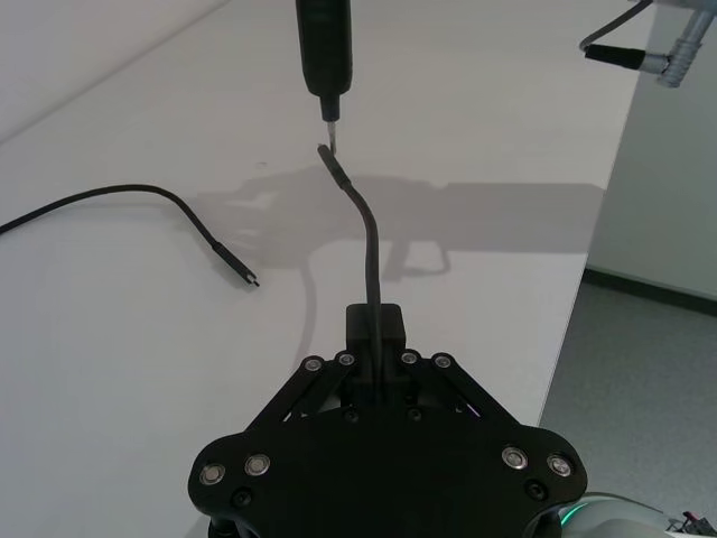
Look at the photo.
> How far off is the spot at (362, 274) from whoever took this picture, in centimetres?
approximately 26.7 centimetres
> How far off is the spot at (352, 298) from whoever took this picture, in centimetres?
approximately 25.6 centimetres
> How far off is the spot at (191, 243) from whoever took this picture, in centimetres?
approximately 30.1 centimetres
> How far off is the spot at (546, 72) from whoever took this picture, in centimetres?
approximately 40.1 centimetres
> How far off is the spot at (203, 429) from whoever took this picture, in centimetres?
approximately 21.2 centimetres
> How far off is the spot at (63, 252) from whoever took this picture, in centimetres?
approximately 30.7 centimetres
